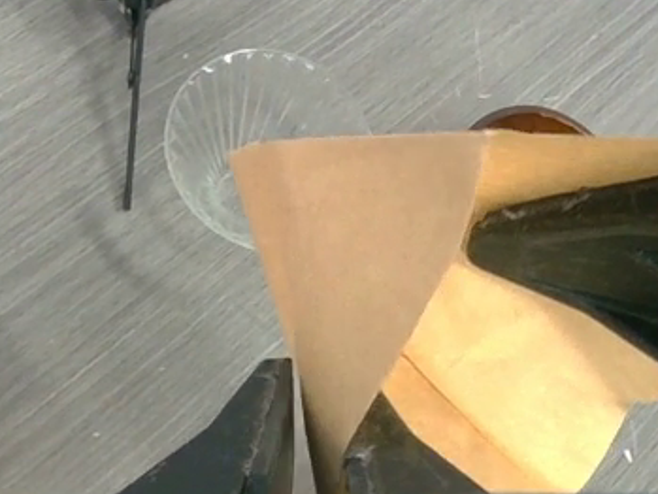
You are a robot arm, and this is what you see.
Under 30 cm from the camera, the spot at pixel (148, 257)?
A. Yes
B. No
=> B. No
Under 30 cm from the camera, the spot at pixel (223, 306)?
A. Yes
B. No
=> B. No
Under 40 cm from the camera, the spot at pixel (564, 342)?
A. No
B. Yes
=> B. Yes
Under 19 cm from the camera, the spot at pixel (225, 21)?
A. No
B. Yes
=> A. No
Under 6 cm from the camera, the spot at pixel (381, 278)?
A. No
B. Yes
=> A. No
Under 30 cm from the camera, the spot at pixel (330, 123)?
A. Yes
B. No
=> B. No
